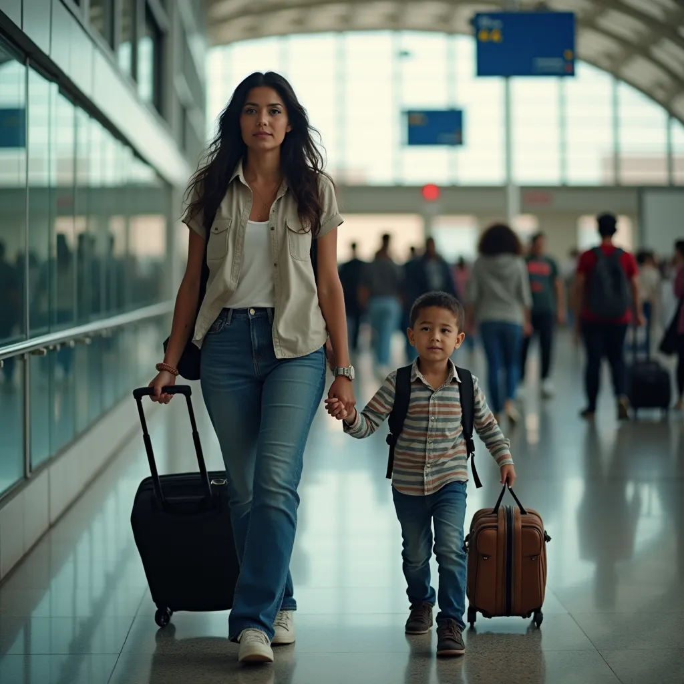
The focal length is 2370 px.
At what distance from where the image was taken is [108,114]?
17359 mm

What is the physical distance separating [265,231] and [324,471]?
7.95 meters

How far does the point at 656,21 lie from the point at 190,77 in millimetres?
31564

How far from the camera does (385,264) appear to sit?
30656 millimetres

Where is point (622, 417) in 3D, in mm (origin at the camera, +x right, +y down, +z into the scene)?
(2474, 663, 20891)

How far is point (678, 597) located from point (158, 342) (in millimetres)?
22151

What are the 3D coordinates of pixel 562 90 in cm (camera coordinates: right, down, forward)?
(706, -807, 7594)

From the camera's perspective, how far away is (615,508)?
12.7 m

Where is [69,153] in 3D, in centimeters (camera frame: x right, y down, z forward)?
(-168, -116, 1455)

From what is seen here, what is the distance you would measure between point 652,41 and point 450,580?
67.0 m

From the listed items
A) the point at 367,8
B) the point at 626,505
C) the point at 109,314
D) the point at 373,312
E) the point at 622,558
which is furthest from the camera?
the point at 367,8

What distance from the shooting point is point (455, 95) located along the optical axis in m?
74.5

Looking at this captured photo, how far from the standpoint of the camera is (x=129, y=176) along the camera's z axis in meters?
22.3

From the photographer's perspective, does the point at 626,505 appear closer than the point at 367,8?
Yes

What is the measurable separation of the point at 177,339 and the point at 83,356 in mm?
8282

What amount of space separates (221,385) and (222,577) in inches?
35.6

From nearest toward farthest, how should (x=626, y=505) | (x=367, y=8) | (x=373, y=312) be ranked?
(x=626, y=505)
(x=373, y=312)
(x=367, y=8)

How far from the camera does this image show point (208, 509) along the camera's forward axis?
7914 mm

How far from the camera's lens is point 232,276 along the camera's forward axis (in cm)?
732

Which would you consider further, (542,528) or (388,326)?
(388,326)

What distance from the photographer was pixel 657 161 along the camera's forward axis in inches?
3095

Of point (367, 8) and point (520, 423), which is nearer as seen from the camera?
point (520, 423)

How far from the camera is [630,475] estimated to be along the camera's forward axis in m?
14.8
